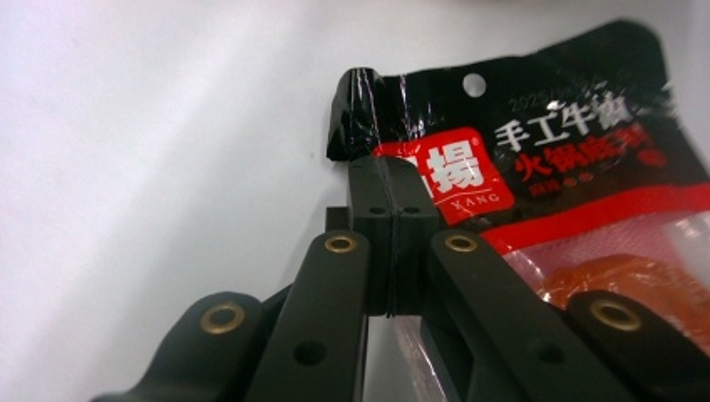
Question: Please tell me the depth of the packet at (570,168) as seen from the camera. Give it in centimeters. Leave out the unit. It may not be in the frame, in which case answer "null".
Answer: 10.2

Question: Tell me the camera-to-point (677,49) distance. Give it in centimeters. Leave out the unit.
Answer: 14.4

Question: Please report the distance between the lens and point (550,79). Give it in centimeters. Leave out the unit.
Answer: 11.4

